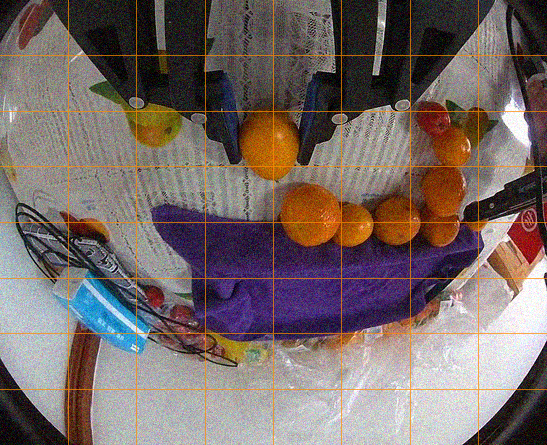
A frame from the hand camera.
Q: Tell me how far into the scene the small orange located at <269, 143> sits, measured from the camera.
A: 9.2 cm
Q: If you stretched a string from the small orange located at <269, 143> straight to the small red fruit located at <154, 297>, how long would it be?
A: 24.9 cm
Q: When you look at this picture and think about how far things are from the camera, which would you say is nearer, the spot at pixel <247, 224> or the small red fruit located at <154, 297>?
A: the spot at pixel <247, 224>
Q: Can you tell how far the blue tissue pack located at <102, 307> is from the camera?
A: 19.2 cm
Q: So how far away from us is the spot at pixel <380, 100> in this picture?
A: 6.5 cm
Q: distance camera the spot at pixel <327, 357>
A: 31.1 cm
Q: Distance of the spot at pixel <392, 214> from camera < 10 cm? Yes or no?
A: no
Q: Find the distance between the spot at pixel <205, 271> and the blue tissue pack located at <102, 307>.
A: 20.2 cm
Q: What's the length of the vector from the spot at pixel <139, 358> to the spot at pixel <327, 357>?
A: 43.0 cm
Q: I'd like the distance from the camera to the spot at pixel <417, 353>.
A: 23.1 cm
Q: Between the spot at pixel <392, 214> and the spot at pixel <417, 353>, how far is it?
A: 30.5 cm
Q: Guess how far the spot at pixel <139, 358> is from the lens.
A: 34.1 cm
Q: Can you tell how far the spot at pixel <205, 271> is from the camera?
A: 14.4 cm
